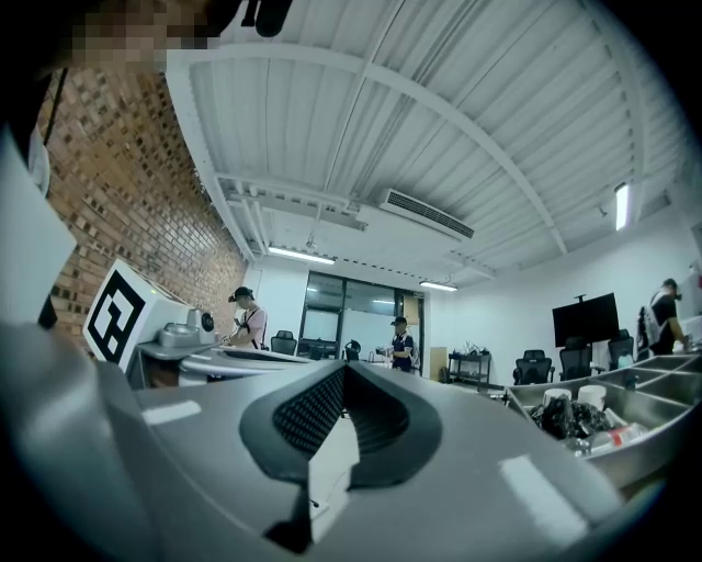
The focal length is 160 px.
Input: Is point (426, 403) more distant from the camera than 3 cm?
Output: Yes.
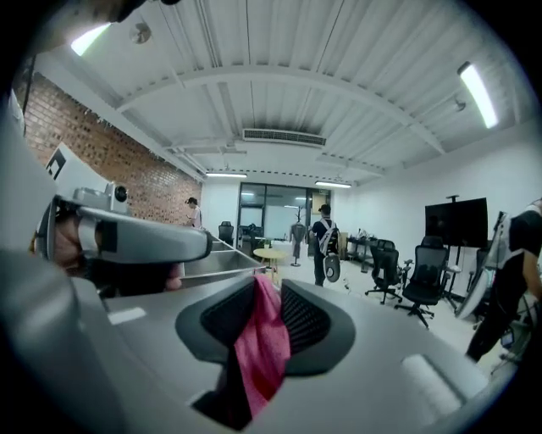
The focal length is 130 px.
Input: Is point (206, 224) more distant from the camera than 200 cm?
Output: Yes.
